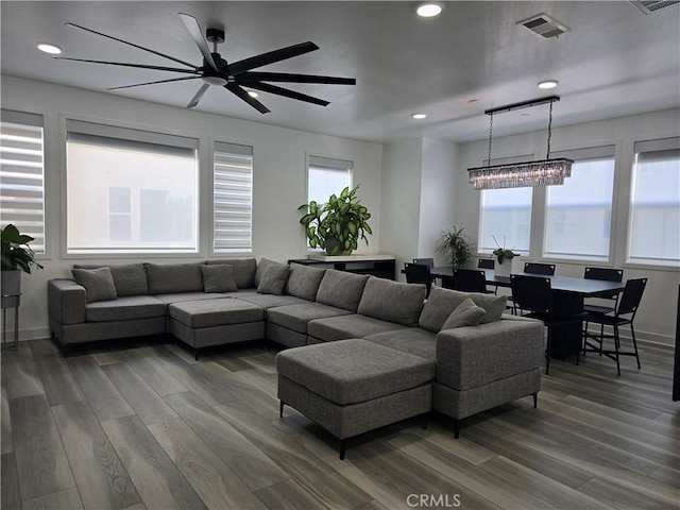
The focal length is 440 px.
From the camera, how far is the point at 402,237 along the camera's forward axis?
7.43 m

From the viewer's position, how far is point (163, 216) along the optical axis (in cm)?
575

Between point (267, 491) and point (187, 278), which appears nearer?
point (267, 491)

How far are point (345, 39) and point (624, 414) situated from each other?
11.5 feet

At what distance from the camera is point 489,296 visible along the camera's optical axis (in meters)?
3.41

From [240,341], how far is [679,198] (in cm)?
529

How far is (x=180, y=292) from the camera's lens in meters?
5.47

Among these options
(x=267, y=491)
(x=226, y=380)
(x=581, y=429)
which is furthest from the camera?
(x=226, y=380)

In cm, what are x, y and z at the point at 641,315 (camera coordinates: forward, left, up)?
(551, -374, -75)

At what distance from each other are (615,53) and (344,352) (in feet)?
10.6

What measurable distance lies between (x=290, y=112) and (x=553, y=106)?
319 cm

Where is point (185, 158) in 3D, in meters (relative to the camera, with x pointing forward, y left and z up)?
(5.84, 2.03, 1.27)

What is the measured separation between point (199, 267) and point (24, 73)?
107 inches

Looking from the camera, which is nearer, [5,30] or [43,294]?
[5,30]

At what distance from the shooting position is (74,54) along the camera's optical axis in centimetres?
394

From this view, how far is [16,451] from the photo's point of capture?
2.54m

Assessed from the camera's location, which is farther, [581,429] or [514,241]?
[514,241]

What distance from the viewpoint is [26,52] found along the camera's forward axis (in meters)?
3.93

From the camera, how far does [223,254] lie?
20.3 feet

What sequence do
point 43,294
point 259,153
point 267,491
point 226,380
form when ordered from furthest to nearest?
point 259,153 > point 43,294 > point 226,380 > point 267,491

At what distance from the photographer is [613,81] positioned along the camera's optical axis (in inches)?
168

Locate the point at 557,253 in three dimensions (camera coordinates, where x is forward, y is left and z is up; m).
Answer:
(6.36, -3.11, 0.02)

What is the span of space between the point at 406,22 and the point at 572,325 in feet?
11.2
